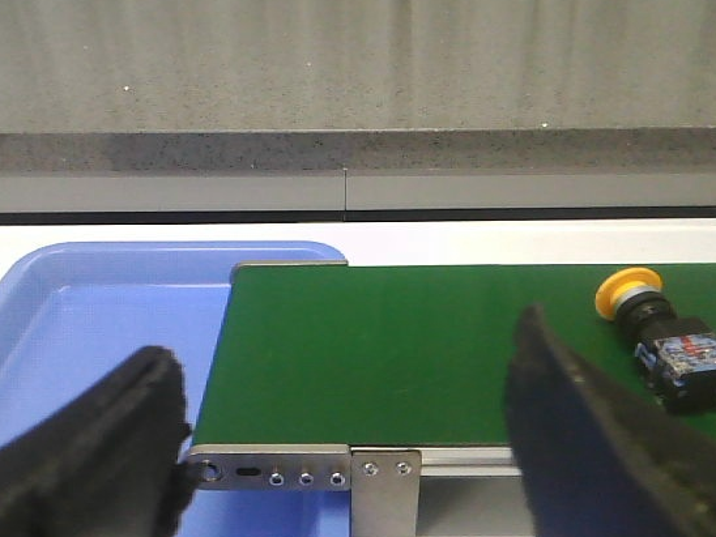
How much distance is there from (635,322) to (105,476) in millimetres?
330

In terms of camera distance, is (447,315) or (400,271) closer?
(447,315)

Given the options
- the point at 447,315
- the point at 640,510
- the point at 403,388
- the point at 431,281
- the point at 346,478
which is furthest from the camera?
the point at 431,281

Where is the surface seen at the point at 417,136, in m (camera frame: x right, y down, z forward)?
(0.053, -0.117, 0.564)

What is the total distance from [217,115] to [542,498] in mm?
542

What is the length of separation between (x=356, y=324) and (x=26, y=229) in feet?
1.243

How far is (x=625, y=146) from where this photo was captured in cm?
57.5

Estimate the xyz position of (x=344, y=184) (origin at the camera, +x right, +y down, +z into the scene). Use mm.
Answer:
(-13, -78, 595)

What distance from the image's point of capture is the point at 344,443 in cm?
31.4

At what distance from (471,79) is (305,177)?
221 mm

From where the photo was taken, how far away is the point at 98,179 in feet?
1.917

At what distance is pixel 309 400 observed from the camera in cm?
33.8

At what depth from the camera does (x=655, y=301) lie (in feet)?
1.164

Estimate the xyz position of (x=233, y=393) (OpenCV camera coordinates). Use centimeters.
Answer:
(-6.6, 6.6, 34.3)

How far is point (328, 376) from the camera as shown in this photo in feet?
1.156

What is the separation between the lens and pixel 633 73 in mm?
669

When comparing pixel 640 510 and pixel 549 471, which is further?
pixel 549 471

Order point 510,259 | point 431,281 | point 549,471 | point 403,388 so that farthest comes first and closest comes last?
point 510,259
point 431,281
point 403,388
point 549,471

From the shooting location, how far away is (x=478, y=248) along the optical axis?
573mm

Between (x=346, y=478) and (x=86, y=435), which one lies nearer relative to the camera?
(x=86, y=435)

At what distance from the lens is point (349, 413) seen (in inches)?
13.00

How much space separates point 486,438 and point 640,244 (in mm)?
335

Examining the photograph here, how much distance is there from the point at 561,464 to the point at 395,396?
251mm
